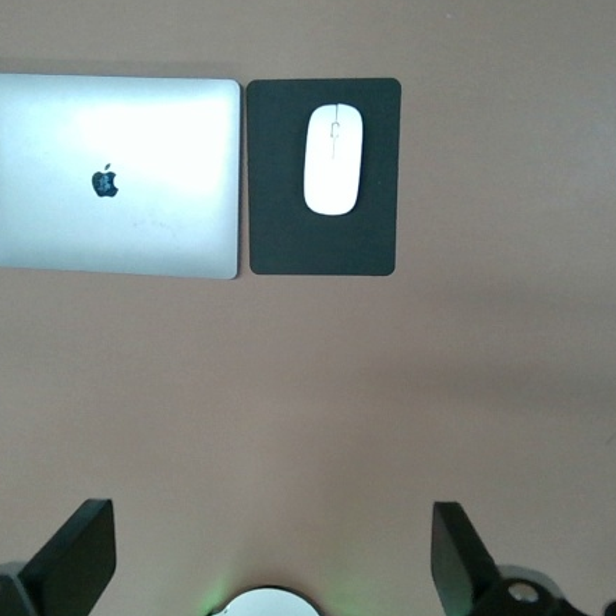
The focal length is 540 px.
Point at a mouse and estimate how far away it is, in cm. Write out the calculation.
Location: (335, 137)
Edges: (328, 215), (337, 104)
Apparent size = sqrt((337 - 328)^2 + (215 - 104)^2) = 111 px
True size: about 11.6 cm
Distance = focal length * true size / apparent size = 540 * 11.6 / 111 = 56.4 cm
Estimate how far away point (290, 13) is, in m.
0.553
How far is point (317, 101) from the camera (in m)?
0.570
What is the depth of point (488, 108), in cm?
56.1
